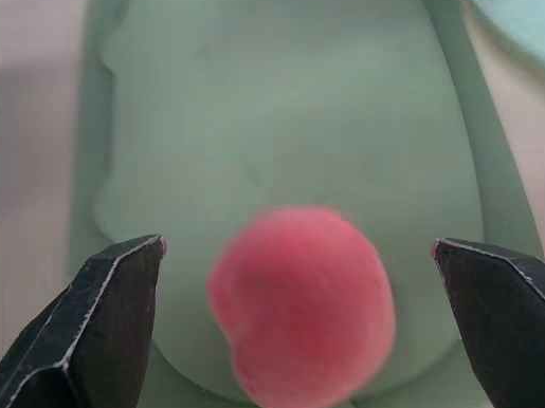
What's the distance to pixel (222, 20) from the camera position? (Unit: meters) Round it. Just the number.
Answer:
0.23
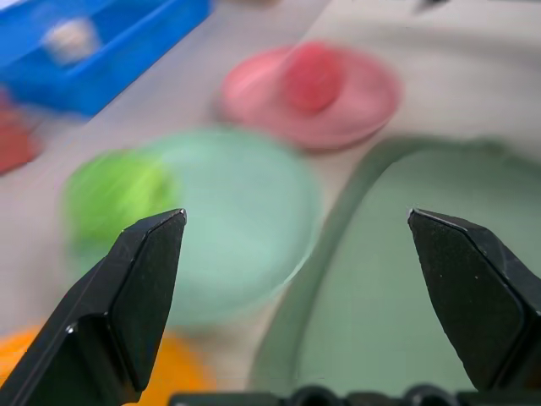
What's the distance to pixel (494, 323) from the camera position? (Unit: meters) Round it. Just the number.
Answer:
0.07
